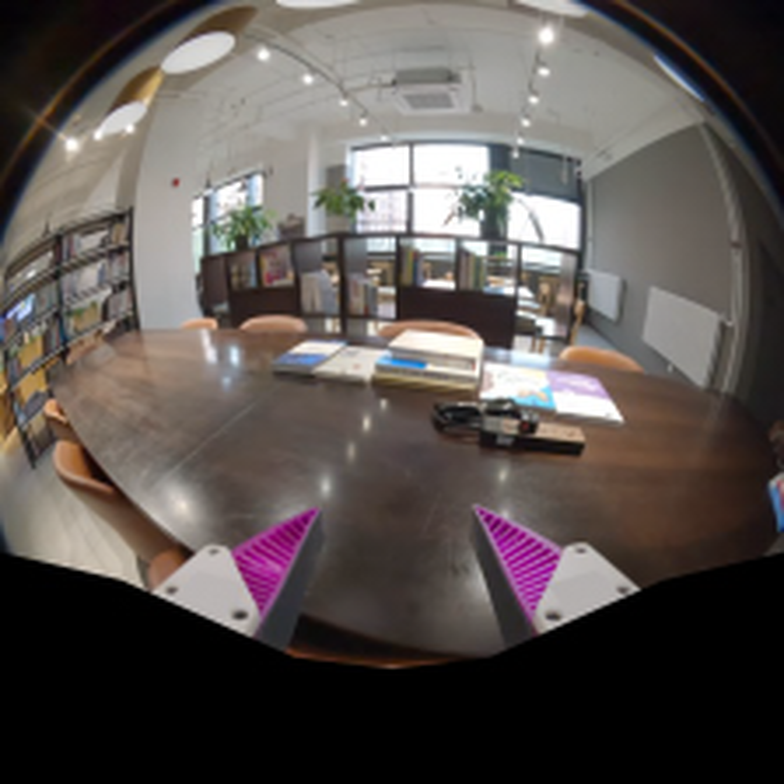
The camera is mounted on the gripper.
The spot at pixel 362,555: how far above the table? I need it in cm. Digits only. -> 0.0
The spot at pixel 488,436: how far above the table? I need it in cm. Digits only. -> 1.5
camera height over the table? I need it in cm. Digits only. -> 35.1
